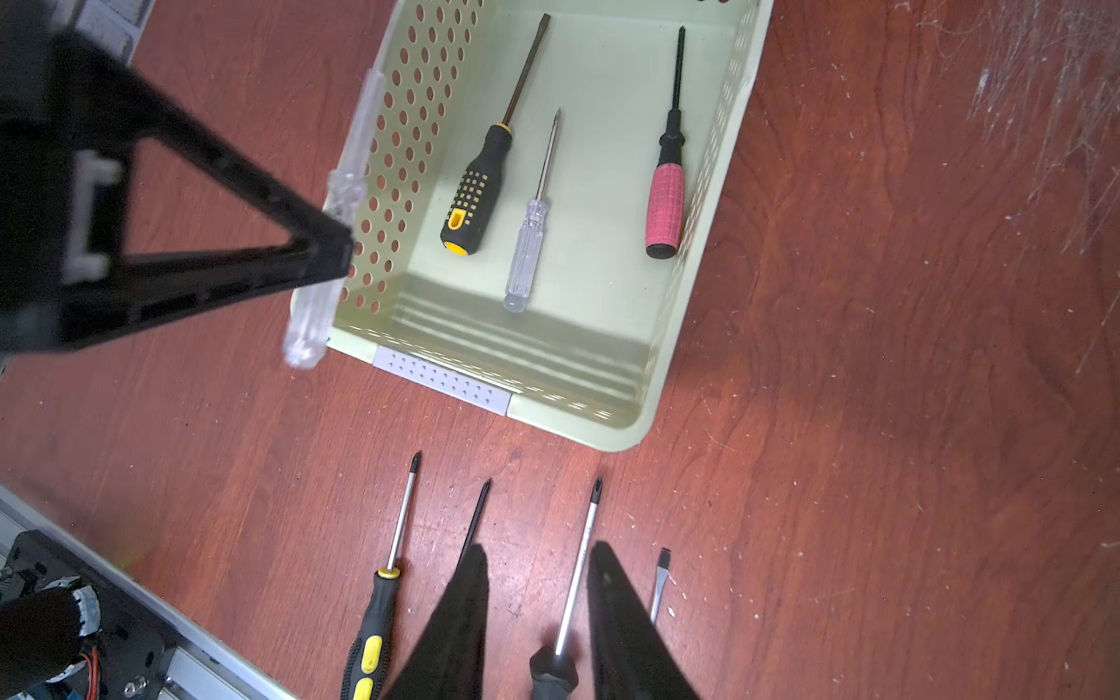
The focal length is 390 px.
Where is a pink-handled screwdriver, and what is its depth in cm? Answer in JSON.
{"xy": [667, 191], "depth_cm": 25.1}
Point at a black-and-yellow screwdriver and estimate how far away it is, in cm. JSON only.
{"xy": [480, 185], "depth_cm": 27.8}
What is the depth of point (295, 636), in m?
0.288
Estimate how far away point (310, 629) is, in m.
0.286
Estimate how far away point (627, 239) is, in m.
0.271
